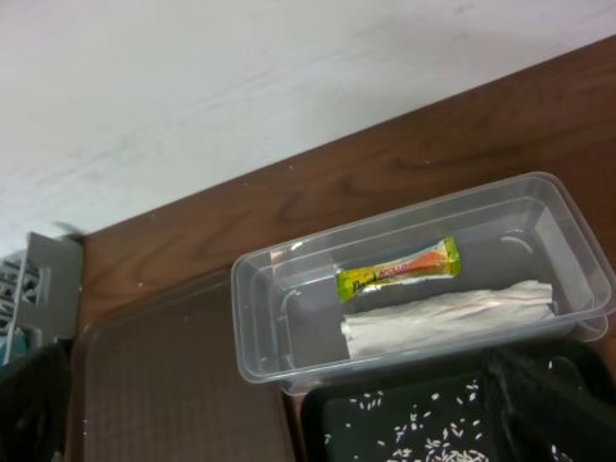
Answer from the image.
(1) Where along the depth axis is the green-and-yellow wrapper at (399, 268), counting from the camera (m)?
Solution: 0.461 metres.
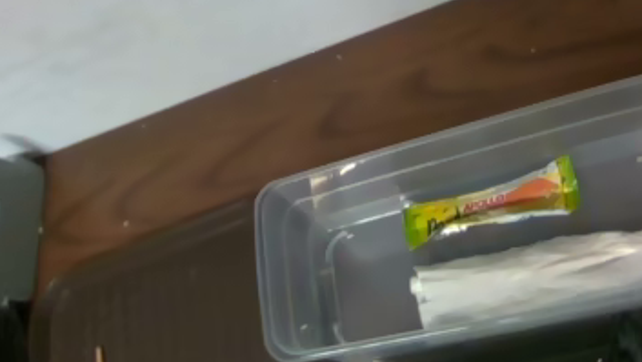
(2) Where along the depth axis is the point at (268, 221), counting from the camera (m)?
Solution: 0.446 metres.
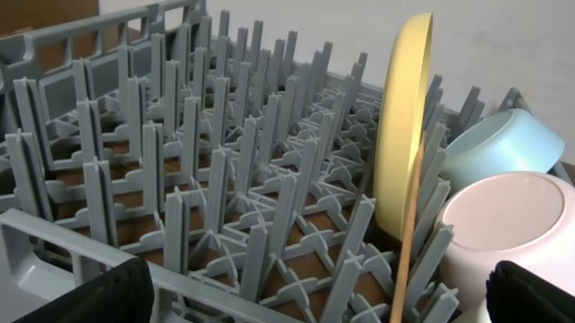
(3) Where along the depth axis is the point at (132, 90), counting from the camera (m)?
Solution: 0.332 metres.
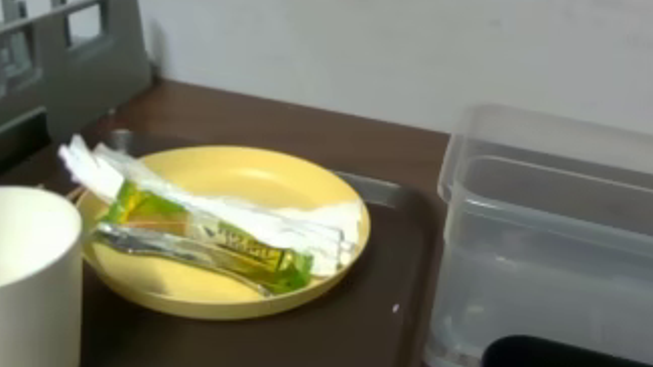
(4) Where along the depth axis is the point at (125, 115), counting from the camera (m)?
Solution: 0.596 metres.
